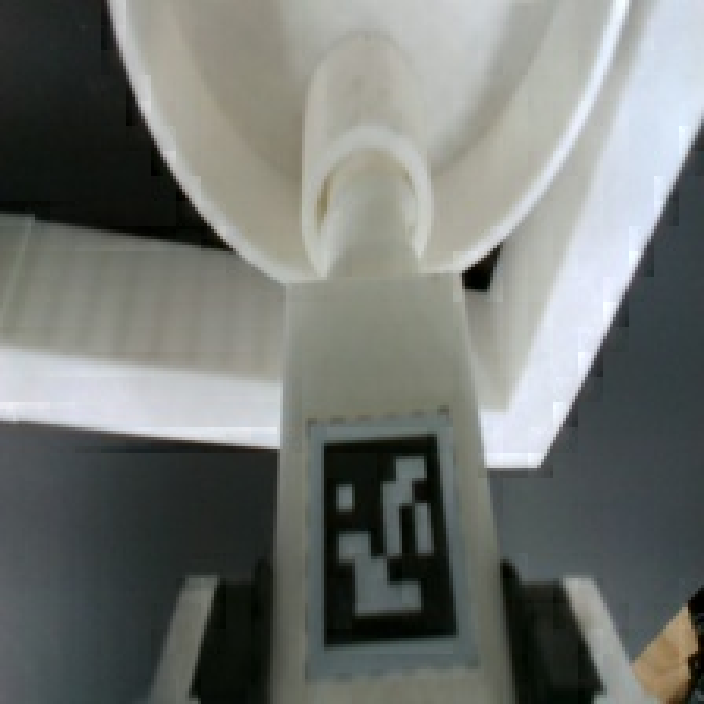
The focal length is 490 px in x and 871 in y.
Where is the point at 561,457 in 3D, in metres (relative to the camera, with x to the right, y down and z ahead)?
(0.092, 0.028, 0.225)

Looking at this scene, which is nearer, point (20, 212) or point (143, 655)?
point (20, 212)

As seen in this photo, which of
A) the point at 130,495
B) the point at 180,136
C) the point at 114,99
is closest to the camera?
the point at 180,136

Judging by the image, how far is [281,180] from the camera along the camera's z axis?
0.14 meters

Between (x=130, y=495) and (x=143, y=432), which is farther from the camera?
(x=130, y=495)

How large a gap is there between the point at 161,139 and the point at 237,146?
0.074 feet

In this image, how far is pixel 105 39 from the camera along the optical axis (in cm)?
13.2

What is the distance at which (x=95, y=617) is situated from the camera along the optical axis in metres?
0.29

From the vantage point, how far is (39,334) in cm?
14.4

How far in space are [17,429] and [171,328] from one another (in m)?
0.11

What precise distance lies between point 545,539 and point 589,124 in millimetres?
170

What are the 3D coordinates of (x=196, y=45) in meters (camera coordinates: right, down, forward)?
(-0.039, -0.041, 0.120)

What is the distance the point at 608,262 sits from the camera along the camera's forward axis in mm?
128

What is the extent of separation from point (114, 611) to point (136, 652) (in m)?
0.04

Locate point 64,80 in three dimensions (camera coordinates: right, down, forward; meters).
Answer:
(-0.081, -0.041, 0.138)

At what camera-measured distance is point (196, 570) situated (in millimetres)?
268

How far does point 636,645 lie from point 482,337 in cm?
23.6

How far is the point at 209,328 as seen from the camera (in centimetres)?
15.2

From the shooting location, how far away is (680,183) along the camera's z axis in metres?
0.16

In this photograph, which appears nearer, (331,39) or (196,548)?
(331,39)

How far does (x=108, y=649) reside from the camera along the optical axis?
31.3 centimetres

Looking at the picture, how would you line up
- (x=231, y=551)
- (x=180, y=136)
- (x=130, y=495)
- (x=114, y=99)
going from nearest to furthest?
(x=180, y=136)
(x=114, y=99)
(x=130, y=495)
(x=231, y=551)

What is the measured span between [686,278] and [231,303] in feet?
0.52
